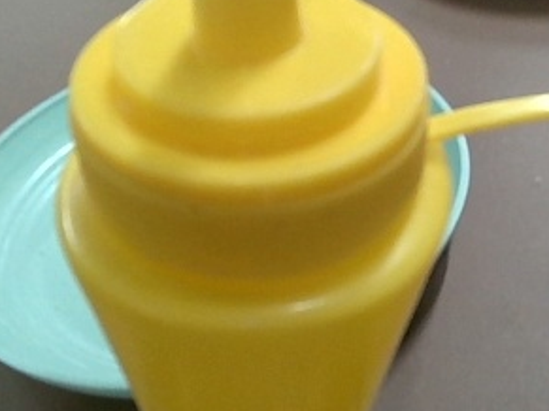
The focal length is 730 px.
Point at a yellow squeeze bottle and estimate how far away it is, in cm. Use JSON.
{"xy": [257, 189], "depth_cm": 6.0}
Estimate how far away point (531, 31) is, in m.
0.381
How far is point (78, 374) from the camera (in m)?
0.216
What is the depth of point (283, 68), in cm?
6.5
